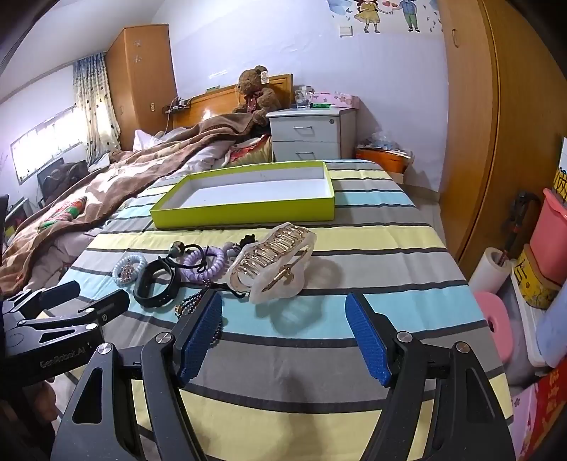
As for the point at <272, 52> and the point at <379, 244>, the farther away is the point at <272, 52>.
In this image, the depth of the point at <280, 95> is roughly 1270 mm.
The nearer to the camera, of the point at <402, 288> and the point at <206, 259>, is the point at <402, 288>.
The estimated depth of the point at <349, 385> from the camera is 117 mm.
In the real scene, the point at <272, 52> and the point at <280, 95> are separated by 416 mm, point to point.
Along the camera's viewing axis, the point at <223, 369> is 137 mm out.
